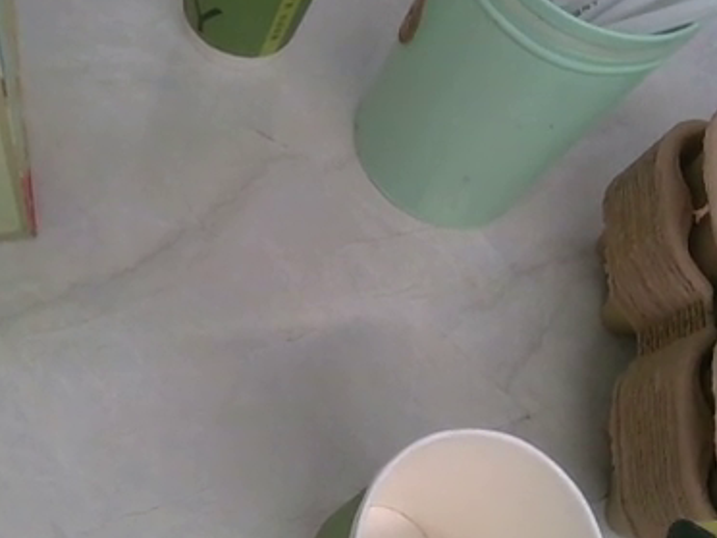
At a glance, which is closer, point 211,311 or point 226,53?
point 211,311

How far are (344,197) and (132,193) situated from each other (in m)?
0.112

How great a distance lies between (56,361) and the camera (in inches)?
12.90

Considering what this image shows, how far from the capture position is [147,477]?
32.1cm

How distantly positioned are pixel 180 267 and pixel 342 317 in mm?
84

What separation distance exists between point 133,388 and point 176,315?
4.1cm

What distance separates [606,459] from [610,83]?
192mm

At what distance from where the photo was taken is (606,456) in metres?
0.398

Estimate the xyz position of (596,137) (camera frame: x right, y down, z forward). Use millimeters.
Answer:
(148, -82, 489)

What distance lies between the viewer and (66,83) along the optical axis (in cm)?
38.5

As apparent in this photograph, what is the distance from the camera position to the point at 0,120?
0.261 metres

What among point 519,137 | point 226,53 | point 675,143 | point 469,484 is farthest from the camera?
point 226,53

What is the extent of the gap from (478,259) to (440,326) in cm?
4.9

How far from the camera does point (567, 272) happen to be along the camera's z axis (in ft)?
1.438

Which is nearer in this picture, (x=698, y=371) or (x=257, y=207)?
(x=698, y=371)

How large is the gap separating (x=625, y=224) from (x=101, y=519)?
28.1 cm

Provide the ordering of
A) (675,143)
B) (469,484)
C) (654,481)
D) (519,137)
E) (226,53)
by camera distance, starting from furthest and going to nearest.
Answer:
(226,53) → (675,143) → (519,137) → (654,481) → (469,484)

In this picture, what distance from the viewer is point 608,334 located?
43.0cm

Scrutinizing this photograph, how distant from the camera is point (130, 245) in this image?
0.361m

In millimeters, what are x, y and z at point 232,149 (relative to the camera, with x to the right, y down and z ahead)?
(-68, -64, 401)

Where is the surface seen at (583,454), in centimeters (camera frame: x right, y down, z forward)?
(11.4, 9.4, 39.5)

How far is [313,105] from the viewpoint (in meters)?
0.430

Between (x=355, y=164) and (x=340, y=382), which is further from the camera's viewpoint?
(x=355, y=164)
